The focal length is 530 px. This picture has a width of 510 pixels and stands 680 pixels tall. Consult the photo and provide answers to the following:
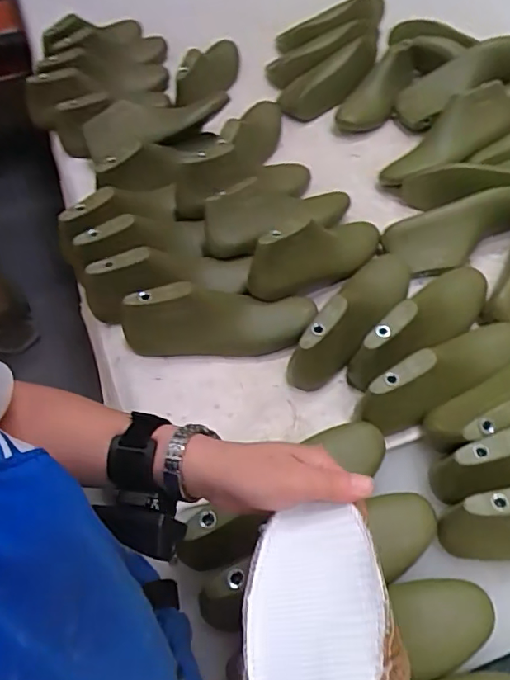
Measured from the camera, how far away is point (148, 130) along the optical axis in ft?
2.799

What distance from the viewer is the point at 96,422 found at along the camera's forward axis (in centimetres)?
39.1

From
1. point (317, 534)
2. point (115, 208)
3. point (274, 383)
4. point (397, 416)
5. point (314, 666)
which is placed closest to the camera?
point (314, 666)

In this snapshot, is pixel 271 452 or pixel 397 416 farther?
pixel 397 416

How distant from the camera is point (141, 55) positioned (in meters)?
1.069

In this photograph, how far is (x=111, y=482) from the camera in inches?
15.18

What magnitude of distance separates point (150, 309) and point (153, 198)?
24.4 centimetres

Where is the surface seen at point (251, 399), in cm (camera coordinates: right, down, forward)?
(-0.5, 7.8, 69.3)

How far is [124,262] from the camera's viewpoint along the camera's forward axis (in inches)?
27.38

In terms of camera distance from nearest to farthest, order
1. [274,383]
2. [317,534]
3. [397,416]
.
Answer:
1. [317,534]
2. [397,416]
3. [274,383]

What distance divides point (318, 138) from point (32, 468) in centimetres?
86.6

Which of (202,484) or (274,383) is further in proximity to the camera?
(274,383)

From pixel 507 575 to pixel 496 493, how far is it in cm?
10.3

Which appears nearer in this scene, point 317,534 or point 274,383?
point 317,534

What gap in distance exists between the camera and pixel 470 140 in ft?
2.892

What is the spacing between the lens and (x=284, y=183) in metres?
0.883

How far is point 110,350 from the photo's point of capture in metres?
0.715

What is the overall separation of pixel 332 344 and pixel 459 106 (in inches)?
19.90

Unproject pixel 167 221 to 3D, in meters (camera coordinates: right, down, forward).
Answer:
(-0.132, -0.178, 0.809)

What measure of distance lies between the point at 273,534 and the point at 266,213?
0.522 metres

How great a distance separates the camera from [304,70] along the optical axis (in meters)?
1.068

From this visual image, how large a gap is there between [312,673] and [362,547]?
0.246 feet

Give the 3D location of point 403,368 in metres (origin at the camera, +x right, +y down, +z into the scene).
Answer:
(0.167, 0.032, 0.594)
